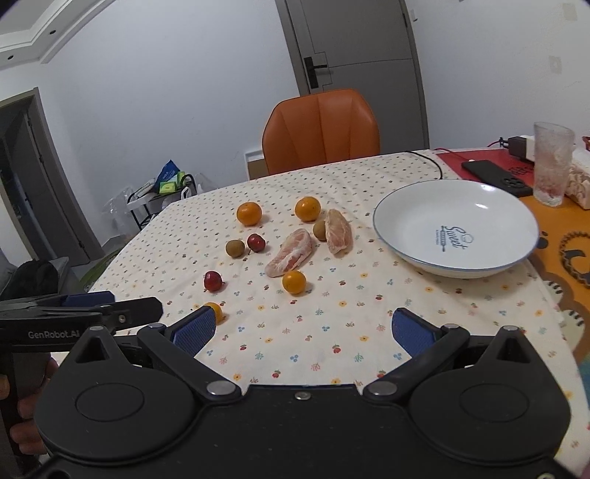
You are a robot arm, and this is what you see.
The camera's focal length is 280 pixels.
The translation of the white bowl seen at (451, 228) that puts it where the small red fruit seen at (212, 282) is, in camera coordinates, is 0.31 metres left, 0.07 metres down and 0.01 metres forward.
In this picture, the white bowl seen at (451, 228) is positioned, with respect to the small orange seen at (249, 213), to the right.
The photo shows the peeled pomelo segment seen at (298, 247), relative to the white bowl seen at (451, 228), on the left.
